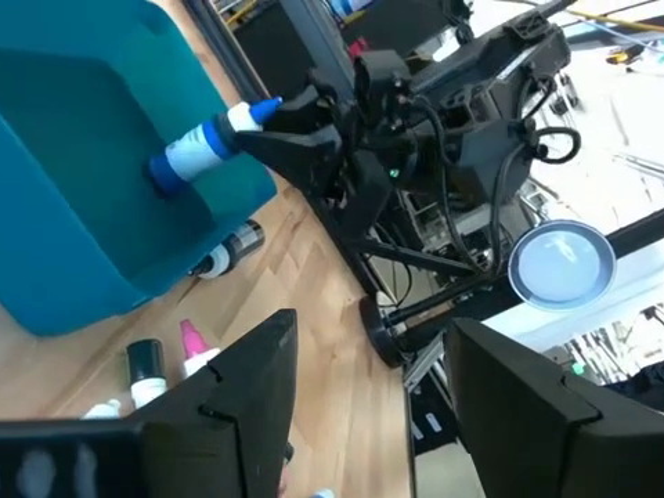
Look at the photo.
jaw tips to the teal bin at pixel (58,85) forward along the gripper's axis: 24.4 cm
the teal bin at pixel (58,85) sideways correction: 21.0 cm left
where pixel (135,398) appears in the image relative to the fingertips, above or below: below
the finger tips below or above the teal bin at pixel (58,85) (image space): below
